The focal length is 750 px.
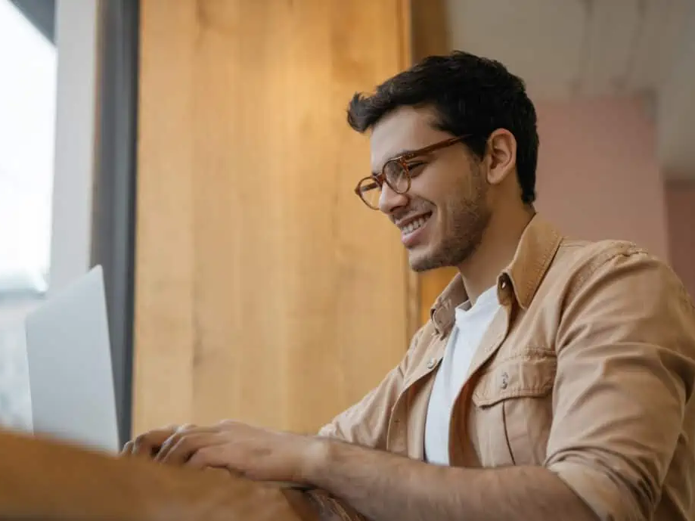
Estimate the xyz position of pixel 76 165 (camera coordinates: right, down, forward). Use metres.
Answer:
(-0.67, -0.24, 1.84)

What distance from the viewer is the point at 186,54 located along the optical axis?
6.34 ft

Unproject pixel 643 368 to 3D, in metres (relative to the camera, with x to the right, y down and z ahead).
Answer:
(0.31, 0.11, 0.78)

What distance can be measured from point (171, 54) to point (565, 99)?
4.46 feet

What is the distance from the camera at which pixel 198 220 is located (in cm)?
186

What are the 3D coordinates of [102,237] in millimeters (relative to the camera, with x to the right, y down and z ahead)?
(-607, -56, 1842)

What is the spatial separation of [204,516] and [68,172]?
1698 mm

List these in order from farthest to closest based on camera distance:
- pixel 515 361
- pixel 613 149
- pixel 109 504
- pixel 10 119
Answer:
pixel 613 149
pixel 10 119
pixel 515 361
pixel 109 504

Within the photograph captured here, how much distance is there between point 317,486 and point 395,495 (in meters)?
0.09

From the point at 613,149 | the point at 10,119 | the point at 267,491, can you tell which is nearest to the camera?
the point at 267,491

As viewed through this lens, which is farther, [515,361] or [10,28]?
[10,28]

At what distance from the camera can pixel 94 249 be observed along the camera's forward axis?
71.3 inches

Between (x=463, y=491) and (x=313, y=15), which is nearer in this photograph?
(x=463, y=491)

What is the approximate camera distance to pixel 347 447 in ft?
2.76

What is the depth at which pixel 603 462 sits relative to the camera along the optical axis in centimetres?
73

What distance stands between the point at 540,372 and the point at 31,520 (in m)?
0.78

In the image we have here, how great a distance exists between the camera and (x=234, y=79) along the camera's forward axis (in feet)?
6.30

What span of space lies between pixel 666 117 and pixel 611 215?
0.38 meters

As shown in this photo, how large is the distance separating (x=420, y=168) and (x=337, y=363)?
0.68m

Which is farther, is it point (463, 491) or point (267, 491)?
point (463, 491)

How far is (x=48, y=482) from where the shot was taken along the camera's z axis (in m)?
0.22

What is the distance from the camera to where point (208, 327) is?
180 centimetres

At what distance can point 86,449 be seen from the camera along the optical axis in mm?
259
